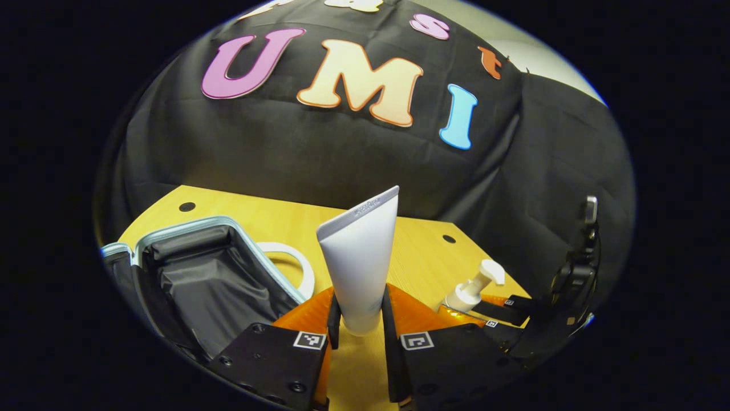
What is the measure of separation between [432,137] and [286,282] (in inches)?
23.05

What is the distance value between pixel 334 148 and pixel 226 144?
0.34 meters

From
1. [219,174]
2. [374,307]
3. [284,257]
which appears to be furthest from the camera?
[219,174]

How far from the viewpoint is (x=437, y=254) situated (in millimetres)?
469

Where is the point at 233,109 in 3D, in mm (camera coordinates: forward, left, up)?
(348, 379, 323)

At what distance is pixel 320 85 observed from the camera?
0.38 meters

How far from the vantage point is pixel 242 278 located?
221 millimetres

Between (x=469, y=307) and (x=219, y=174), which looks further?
(x=219, y=174)

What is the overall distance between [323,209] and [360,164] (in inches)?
7.50

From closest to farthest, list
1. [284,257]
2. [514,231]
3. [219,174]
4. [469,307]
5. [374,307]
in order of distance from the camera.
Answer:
[374,307], [469,307], [284,257], [219,174], [514,231]

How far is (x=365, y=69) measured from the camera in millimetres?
379

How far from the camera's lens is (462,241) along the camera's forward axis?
0.58 m

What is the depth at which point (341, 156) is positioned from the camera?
1.653ft

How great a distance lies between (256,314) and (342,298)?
0.19 meters

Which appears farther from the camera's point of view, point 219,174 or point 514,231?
point 514,231

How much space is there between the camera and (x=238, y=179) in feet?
1.53

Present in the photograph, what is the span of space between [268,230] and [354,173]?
0.30 m

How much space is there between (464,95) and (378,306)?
739mm

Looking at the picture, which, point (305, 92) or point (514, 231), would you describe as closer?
point (305, 92)

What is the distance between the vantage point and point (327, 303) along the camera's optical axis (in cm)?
10.5

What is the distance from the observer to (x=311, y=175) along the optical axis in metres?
0.51

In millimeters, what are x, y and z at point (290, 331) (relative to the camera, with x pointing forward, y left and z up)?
(63, 36, -67)

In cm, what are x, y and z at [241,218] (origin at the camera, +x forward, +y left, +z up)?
(39.7, 32.1, -2.9)
